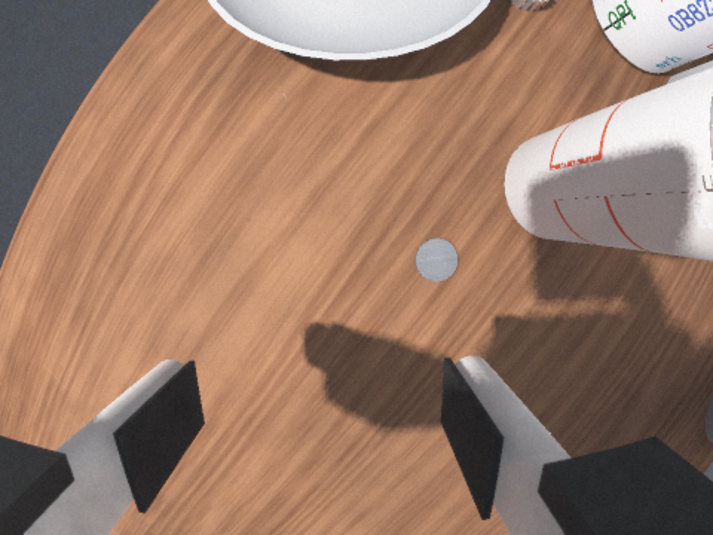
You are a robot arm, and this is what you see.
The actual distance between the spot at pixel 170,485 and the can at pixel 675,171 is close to 0.28 m.
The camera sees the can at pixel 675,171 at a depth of 0.07 m.
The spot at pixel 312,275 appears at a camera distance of 0.19 m.
